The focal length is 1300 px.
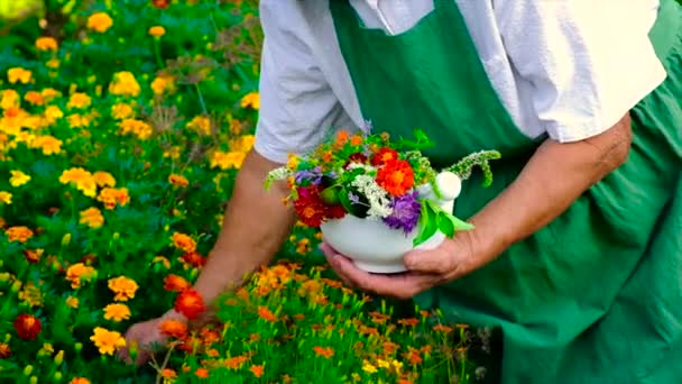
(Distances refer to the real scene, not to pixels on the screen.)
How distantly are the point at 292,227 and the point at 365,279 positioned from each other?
53cm

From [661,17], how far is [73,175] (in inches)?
50.0

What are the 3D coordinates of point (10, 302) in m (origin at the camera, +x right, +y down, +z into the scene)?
(-0.62, 0.21, 2.44)

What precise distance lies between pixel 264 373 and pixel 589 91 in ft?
2.52

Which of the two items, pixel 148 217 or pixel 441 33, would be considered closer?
pixel 441 33

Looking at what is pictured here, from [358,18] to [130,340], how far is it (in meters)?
0.76

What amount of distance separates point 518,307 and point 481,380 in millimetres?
200

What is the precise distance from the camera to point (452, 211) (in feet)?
7.80

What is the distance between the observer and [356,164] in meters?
2.10

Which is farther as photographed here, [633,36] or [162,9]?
[162,9]

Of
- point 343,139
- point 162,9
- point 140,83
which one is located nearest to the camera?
point 343,139

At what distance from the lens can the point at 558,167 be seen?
2.20 metres

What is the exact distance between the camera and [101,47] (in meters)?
3.83

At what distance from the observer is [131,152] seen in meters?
3.11

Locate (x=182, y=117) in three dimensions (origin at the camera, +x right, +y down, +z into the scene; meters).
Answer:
(-0.41, -0.19, 3.41)

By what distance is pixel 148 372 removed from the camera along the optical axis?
254cm

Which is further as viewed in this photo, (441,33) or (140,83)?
(140,83)

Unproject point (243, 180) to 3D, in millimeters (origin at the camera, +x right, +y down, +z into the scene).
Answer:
(-196, -24, 2635)

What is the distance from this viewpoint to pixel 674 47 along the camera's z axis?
252 centimetres

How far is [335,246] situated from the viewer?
221 centimetres

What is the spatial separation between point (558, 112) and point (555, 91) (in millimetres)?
36

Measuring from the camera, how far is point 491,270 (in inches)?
100

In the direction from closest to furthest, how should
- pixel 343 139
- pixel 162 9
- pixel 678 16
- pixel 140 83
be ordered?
pixel 343 139 → pixel 678 16 → pixel 140 83 → pixel 162 9
